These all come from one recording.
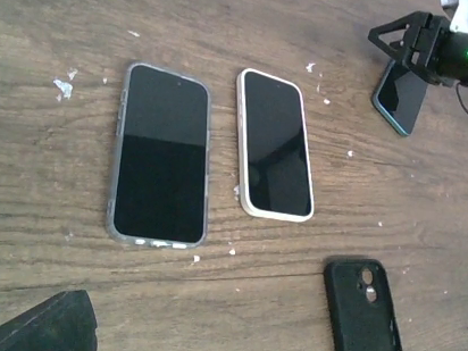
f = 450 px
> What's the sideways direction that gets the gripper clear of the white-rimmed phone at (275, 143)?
Right
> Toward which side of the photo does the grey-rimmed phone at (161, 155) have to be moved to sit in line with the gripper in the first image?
Right
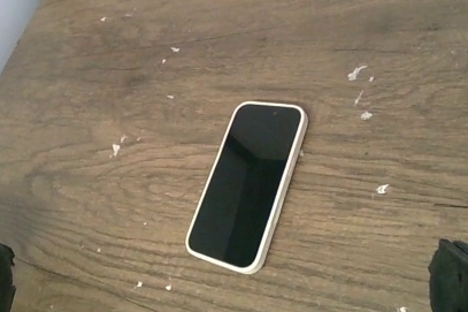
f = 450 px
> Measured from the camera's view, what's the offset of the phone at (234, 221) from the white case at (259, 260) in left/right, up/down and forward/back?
Left 1.8 centimeters, then up 2.4 centimeters, then forward 2.8 centimeters
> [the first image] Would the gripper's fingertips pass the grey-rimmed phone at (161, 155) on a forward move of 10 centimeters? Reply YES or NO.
NO
